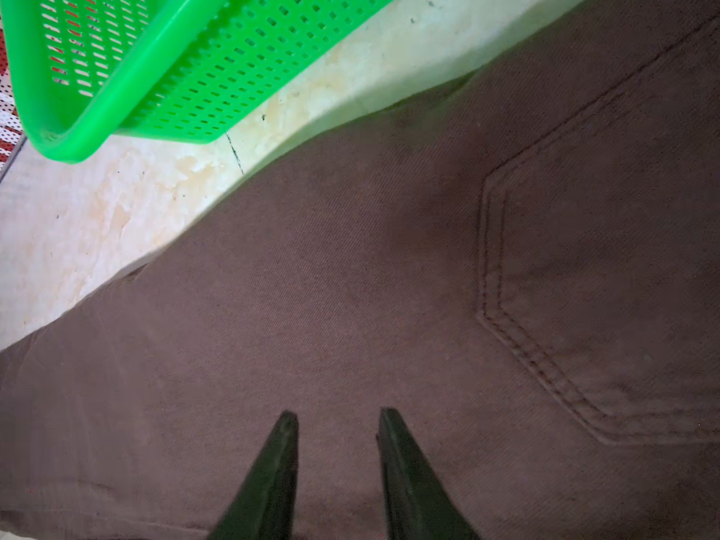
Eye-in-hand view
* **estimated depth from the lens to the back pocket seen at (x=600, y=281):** 12.7 cm
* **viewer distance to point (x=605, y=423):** 12.8 cm
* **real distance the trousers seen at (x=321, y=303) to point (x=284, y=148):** 10.8 cm
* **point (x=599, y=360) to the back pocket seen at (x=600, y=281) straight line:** 3.0 cm
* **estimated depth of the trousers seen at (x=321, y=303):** 17.4 cm
